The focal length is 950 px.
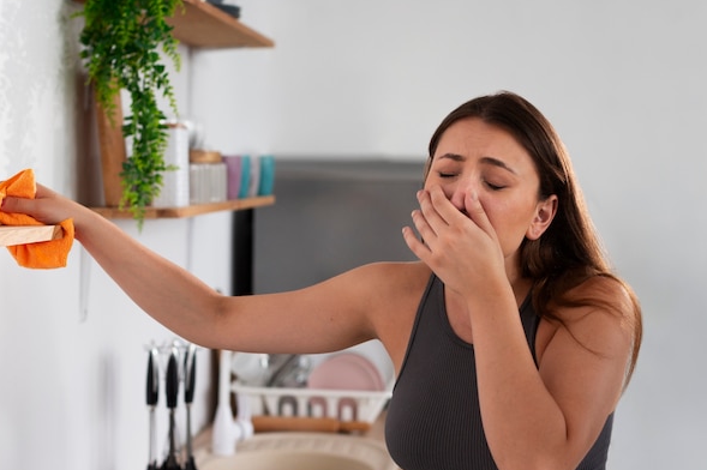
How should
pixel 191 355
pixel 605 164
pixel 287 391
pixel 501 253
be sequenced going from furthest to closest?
pixel 605 164
pixel 287 391
pixel 191 355
pixel 501 253

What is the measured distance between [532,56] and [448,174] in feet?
6.05

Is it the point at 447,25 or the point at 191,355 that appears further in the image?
the point at 447,25

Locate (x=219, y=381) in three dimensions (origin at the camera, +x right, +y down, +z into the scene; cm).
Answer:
(-37, 40, 260)

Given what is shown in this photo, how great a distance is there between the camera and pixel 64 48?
1553mm

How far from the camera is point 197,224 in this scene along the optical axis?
2455 millimetres

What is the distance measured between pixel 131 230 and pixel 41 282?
1.39 ft

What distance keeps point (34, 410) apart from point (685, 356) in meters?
2.18

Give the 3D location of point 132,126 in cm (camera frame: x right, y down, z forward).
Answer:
(-37, -18, 161)

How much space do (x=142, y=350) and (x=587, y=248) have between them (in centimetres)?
102

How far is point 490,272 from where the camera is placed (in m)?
1.18

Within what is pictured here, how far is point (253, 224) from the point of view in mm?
2911

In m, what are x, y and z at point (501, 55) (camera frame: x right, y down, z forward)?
(0.47, -0.57, 3.04)

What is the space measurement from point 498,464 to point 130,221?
998 millimetres

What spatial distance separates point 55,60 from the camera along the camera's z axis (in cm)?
152

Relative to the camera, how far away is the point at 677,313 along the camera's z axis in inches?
119

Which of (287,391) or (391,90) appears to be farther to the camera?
(391,90)

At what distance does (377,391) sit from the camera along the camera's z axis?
2.57 metres

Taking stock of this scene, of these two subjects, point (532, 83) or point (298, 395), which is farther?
point (532, 83)

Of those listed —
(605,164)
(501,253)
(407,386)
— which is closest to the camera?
(501,253)

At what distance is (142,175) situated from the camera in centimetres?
164

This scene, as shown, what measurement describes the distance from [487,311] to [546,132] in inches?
12.1

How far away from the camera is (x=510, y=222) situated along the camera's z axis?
4.26 feet
